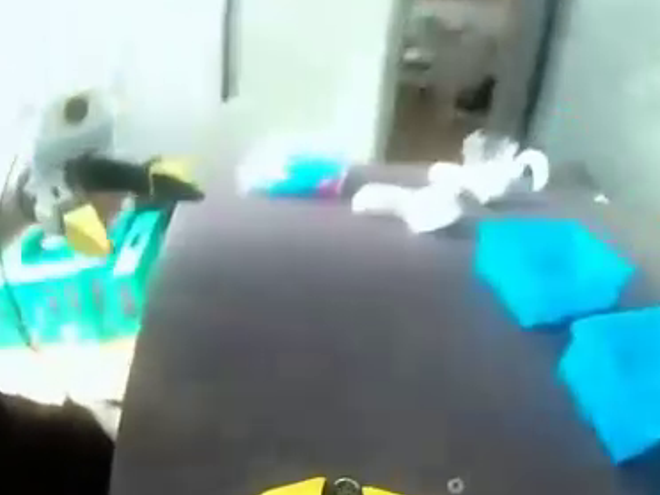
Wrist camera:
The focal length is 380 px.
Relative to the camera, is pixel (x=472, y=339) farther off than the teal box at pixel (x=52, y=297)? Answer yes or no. no
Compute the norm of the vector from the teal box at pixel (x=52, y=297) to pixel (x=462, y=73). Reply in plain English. Looks like 180.4 centimeters.
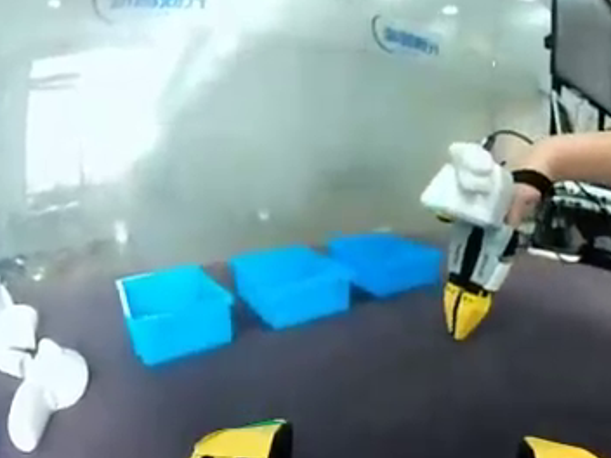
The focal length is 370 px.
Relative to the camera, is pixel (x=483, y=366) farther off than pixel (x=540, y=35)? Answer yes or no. no
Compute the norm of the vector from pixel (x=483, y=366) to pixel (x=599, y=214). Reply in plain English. Looks like 65.0 centimeters.
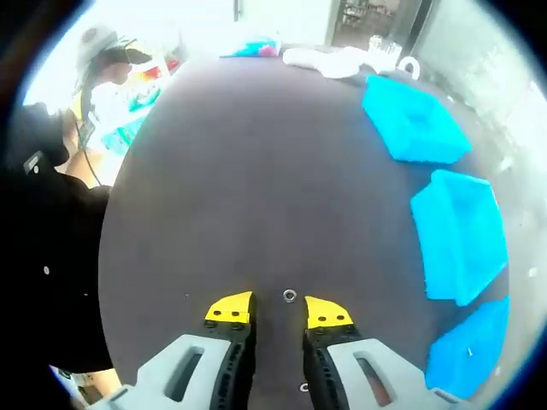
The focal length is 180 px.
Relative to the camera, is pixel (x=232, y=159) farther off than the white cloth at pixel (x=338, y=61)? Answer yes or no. no
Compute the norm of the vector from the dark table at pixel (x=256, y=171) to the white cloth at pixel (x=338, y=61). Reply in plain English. Looks like 24.8 centimeters.
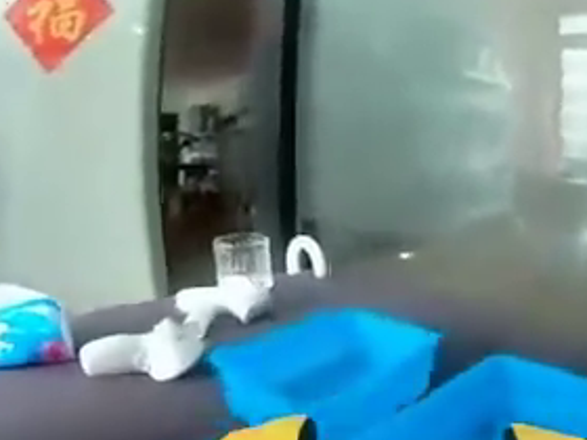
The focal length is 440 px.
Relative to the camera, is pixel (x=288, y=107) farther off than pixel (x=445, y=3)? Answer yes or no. yes
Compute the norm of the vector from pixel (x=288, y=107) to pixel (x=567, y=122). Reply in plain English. Looks like 49.8 centimeters.
